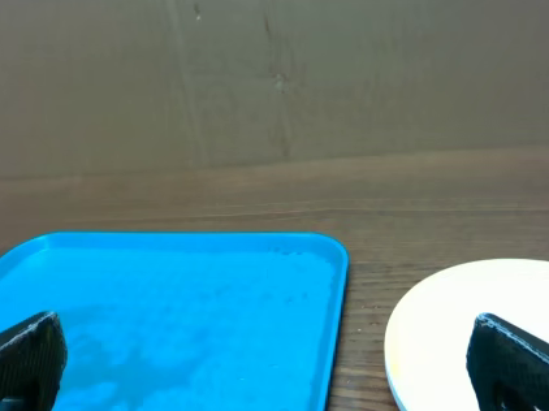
### right shift needed to reach the tray @ <199, 312>?
No.

### Along the tool's pointing axis, how far past the tip is the tray @ <199, 312>? [millimeters]
Approx. 221 millimeters.

